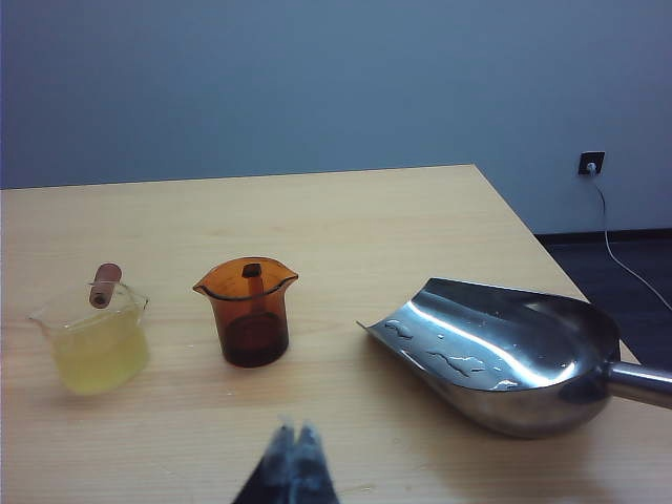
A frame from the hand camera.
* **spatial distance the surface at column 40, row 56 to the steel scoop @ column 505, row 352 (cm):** 195.1
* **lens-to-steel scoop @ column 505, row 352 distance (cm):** 31.6
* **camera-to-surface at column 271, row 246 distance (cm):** 51.2
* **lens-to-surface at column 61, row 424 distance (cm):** 30.5
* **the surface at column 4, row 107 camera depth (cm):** 175.6
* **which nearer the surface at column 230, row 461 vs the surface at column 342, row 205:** surface at column 230, row 461
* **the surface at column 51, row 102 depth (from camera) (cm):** 175.8
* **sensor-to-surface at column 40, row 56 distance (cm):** 168.4
